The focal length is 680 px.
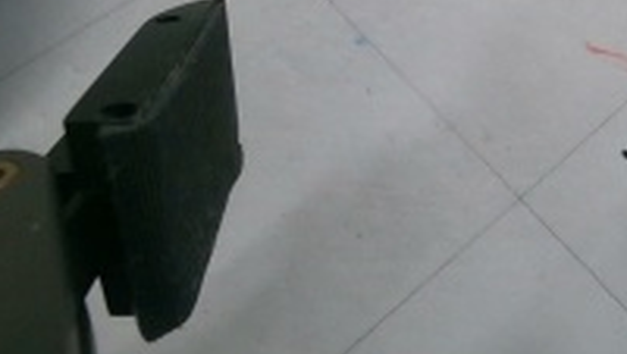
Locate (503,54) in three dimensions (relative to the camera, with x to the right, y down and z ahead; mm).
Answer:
(43, -28, 150)

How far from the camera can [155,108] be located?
8.2 centimetres

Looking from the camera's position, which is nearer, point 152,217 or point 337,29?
point 152,217

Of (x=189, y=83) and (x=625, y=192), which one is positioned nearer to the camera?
(x=189, y=83)

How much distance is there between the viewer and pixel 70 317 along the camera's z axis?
65 millimetres

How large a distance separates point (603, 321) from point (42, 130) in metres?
0.12

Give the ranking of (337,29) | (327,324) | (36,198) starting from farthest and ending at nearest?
(337,29), (327,324), (36,198)

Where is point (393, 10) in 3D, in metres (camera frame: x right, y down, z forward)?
(0.019, -0.039, 0.156)

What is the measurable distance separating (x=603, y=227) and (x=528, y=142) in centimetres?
2.3

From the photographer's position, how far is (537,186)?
14.0 centimetres

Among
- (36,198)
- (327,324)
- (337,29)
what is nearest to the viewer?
(36,198)

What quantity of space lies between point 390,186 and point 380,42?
35 mm

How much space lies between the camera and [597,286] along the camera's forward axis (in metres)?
0.13

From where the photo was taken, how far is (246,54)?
15.5 cm

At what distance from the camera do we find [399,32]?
154 millimetres

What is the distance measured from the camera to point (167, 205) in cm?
8.7

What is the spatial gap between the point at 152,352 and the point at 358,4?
8.6cm

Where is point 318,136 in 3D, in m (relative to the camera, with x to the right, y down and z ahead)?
(0.001, -0.009, 0.147)

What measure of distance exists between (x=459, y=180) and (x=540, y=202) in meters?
0.02

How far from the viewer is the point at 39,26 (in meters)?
0.16

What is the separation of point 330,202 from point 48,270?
79 mm

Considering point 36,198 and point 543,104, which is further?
point 543,104

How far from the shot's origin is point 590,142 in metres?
0.14
